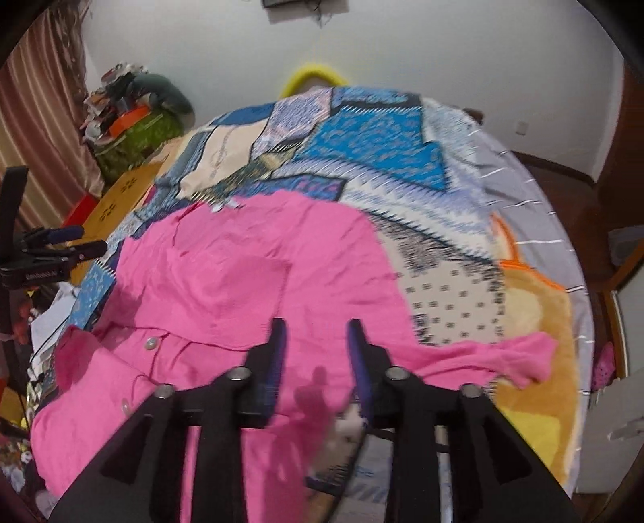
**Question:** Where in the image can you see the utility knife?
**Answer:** I can't tell, because I don't see any utility knife.

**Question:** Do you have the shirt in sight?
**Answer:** Yes

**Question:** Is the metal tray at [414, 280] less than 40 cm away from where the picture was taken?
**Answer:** I don't see a metal tray.

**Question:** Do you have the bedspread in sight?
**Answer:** Yes

